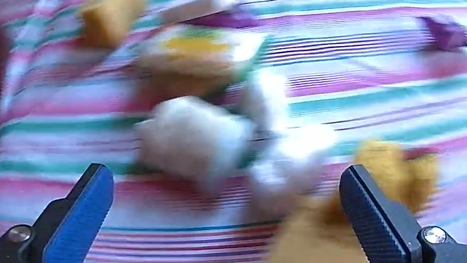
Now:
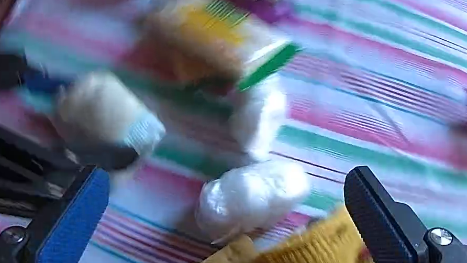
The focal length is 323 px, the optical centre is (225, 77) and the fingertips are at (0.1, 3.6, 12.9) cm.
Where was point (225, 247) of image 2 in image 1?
[293, 212]
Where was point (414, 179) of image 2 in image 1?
[410, 101]
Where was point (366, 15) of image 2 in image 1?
out of view
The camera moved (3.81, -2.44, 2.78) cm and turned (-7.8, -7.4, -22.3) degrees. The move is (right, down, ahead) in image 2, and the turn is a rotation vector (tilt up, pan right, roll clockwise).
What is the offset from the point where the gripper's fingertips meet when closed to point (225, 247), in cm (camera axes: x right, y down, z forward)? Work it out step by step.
In image 1: (293, 212)
Lens distortion: large, but it mostly cancels out here
Corrected for the turn = (293, 212) rotated by (7.8, 7.4, 22.3) degrees = (285, 189)
Disparity in x = 285 − 225 = 60 px
Pixels from centre = 285 − 225 = 60 px
Depth = (focal length × move right − pixels from centre × move ahead) / disparity = (323 × 3.81 − 60 × 2.78) / 60 = (1230.63 − 166.8) / 60 = 1063.83 / 60 = 17.7 cm
Right of the camera ≈ 0.0 cm
Down from the camera ≈ 10.3 cm
From the fingertips = (right, down, depth) − fingertips = (0.0, 10.3, 17.7) − (0.1, 3.6, 12.9) = (-0.1, 6.7, 4.8) cm
Would the fingertips close on that exact spot? no
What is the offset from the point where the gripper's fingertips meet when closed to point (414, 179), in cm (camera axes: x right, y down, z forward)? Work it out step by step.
In image 1: (410, 101)
Lens distortion: too large to triangulate
Depth by eye ≈ 21.8 cm
Right of the camera ≈ 15.2 cm
Down from the camera ≈ 8.3 cm
From the fingertips = (right, down, depth) − fingertips = (15.2, 8.3, 21.8) − (0.1, 3.6, 12.9) = (15.1, 4.7, 8.9) cm
Would the fingertips close on that exact spot? no
